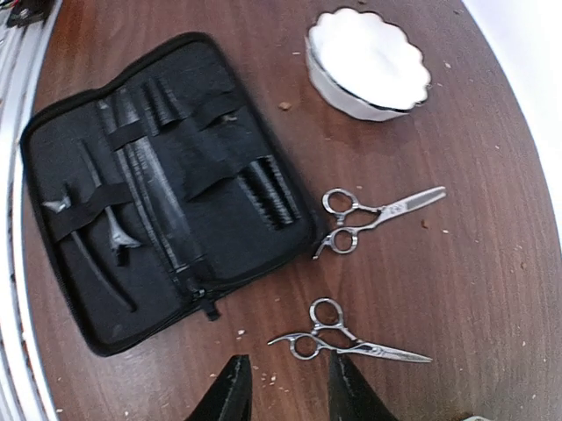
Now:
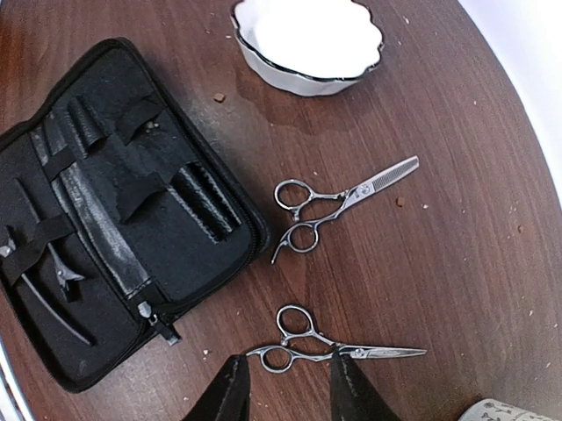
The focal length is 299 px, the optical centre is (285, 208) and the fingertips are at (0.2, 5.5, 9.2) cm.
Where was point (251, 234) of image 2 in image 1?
[308, 228]
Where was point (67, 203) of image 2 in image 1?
[129, 174]
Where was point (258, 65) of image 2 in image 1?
[324, 84]
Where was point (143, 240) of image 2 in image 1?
[203, 220]
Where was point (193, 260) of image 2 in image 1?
[248, 244]
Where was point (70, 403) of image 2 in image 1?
[92, 367]
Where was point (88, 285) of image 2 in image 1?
[139, 253]
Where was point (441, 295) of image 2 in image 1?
[449, 312]
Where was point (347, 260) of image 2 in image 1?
[376, 267]
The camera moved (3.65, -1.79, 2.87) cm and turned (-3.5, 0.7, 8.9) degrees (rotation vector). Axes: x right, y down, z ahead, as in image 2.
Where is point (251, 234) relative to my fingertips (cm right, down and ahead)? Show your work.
Same point in image 1: (308, 228)
Lens distortion: small
Without the rotation = (308, 228) rotated by (3.5, -0.7, -8.9) degrees = (306, 206)
Disparity in x = 306 - 251 = 55 px
Pixels from centre = 306 - 285 = 21 px
Depth = (focal length × move right - pixels from centre × move ahead) / disparity = (299 × 3.65 - 21 × 2.87) / 55 = (1091.35 - 60.27) / 55 = 1031.08 / 55 = 18.7 cm
Right of the camera = (x - centre x) × depth / focal length = (251 - 285) × 18.7 / 299 = -2.1 cm
Down from the camera = (y - centre y) × depth / focal length = (234 - 208) × 18.7 / 299 = 1.6 cm
From the fingertips = (right, down, depth) - fingertips = (-2.1, 1.6, 18.7) - (0.2, 5.5, 9.2) = (-2.3, -3.9, 9.5) cm
Is that point where the fingertips would close? no
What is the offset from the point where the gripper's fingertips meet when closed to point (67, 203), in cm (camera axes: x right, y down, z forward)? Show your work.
Same point in image 1: (129, 174)
Lens distortion: too large to triangulate
Depth ≈ 18.9 cm
Right of the camera ≈ -17.0 cm
Down from the camera ≈ -0.4 cm
From the fingertips = (right, down, depth) - fingertips = (-17.0, -0.4, 18.9) - (0.2, 5.5, 9.2) = (-17.2, -5.9, 9.7) cm
Is that point where the fingertips would close? no
